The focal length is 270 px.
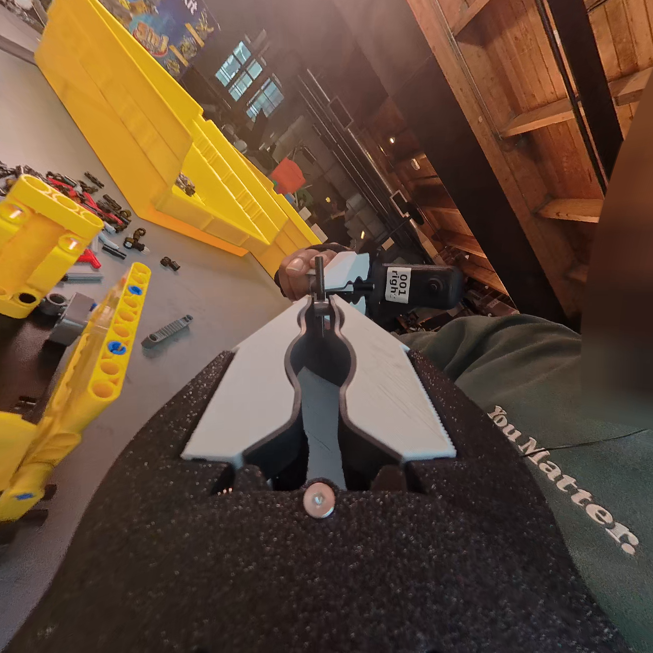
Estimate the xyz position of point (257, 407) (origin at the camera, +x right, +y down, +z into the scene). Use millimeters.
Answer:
(-19, 22, 75)

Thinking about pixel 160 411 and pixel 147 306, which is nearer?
pixel 160 411

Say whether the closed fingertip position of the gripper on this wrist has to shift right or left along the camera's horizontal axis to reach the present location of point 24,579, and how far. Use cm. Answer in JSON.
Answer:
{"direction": "left", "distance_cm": 9.9}

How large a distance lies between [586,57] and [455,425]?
3.413m

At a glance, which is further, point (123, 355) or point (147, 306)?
point (147, 306)

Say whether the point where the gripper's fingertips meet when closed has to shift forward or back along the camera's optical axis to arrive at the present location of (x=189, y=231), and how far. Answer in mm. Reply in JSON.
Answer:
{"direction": "forward", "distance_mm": 189}

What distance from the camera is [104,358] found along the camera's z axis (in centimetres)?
8.4

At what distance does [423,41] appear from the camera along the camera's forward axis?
3.157 m

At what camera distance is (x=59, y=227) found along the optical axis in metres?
0.102

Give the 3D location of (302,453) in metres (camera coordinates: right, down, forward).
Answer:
(-0.021, 0.111, 0.241)

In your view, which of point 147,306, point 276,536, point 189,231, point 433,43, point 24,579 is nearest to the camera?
point 276,536

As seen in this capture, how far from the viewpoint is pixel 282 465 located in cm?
7.2

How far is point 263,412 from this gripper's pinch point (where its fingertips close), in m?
0.089

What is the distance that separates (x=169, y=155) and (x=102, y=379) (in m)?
0.275

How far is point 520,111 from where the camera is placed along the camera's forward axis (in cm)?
326.6

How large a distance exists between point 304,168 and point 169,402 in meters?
5.658

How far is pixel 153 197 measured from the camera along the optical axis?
275 mm

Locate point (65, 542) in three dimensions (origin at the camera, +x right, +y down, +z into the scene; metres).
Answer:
(-0.097, 0.081, 0.102)

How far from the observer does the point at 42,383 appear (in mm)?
107

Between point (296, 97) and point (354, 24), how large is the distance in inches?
52.45

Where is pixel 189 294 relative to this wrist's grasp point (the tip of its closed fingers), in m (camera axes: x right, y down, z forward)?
(-0.135, -0.017, 0.118)

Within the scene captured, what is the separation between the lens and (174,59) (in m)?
0.529

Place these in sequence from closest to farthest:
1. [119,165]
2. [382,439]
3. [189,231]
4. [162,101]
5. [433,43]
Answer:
[382,439] → [162,101] → [119,165] → [189,231] → [433,43]

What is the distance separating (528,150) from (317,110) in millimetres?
3162

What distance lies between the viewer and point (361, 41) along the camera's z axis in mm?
3359

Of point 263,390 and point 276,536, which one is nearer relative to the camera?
point 276,536

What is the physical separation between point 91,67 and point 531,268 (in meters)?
5.091
